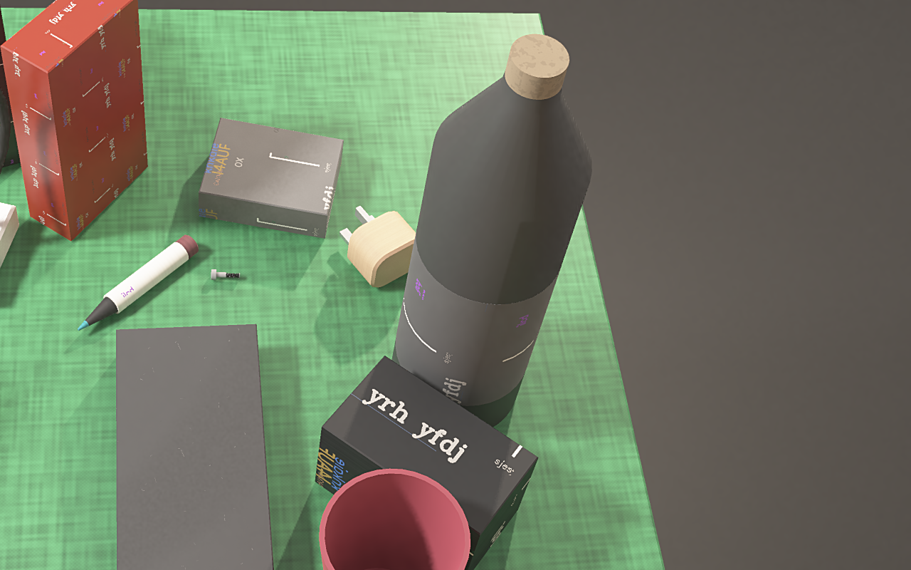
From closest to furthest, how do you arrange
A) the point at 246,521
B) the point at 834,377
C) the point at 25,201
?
the point at 246,521
the point at 25,201
the point at 834,377

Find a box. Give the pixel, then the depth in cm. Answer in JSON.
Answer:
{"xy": [428, 447], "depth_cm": 83.5}

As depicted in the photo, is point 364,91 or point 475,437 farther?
point 364,91

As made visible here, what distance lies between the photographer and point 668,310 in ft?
7.074

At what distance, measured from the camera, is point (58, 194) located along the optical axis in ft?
3.060

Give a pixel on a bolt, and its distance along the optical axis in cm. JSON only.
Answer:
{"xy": [223, 275], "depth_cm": 96.7}

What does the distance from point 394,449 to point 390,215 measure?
206 mm

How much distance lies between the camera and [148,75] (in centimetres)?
106.9

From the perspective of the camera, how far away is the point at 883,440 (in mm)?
2073

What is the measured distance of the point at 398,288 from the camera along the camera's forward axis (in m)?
0.987

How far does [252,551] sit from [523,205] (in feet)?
0.881

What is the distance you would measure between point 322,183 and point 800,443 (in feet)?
4.100

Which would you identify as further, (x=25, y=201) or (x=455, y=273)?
(x=25, y=201)

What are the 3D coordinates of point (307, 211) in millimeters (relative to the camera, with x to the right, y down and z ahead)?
(-104, -51, 980)

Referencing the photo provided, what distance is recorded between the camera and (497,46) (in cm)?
113.8

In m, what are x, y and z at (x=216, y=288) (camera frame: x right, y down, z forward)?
(-0.164, 0.003, 0.966)

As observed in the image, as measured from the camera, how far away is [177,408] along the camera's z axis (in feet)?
2.868

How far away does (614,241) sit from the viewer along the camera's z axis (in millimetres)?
2219

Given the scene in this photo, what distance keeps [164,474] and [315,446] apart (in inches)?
4.11
